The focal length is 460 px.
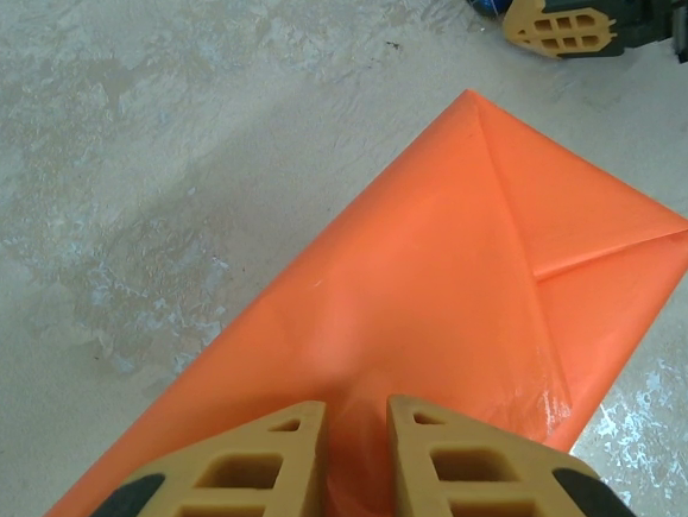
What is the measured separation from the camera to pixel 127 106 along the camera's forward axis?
0.910ft

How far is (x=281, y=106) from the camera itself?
0.935ft

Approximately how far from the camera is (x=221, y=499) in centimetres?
6.0

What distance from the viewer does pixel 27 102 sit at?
274mm

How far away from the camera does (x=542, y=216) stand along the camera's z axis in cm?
10.6

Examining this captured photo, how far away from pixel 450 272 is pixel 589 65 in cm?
29.0

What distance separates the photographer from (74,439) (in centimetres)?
22.5

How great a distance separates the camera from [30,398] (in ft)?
0.750

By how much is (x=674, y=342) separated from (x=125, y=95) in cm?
35.4

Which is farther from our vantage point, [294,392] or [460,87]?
[460,87]

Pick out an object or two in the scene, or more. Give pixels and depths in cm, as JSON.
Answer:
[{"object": "paper", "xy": [450, 264], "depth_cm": 10.2}]

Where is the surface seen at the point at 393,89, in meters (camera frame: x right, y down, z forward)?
(0.032, -0.108, 0.294)

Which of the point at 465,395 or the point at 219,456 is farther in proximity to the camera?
the point at 465,395

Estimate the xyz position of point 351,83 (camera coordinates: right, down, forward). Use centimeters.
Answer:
(0.5, -11.2, 29.3)

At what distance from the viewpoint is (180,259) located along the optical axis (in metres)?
0.254

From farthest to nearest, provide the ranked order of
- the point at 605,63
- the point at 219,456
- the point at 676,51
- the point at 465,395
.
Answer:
the point at 605,63
the point at 676,51
the point at 465,395
the point at 219,456

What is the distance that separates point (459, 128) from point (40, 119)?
264mm

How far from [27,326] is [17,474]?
70mm
